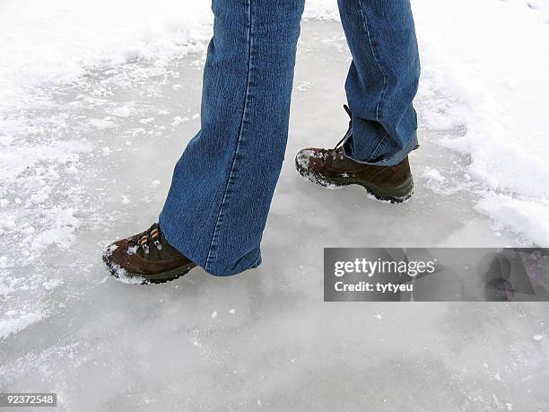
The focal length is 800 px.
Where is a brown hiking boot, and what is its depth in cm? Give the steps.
Pixel: (355, 173)
Edges: (295, 158), (413, 188)
Apparent span = sqrt((413 - 295)^2 + (188 - 158)^2) = 122 px
Actual span: about 27.3 cm
Distance from the camera = focal length * actual span / apparent span = 800 * 27.3 / 122 = 179.0 cm
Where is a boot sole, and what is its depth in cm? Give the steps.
Pixel: (370, 188)
Edges: (300, 173), (413, 194)
Apparent span = sqrt((413 - 300)^2 + (194 - 173)^2) = 115 px
Actual span: about 25.7 cm
Distance from the camera = focal length * actual span / apparent span = 800 * 25.7 / 115 = 178.8 cm
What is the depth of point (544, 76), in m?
2.266
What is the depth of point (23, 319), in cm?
151.9
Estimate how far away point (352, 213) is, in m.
1.772
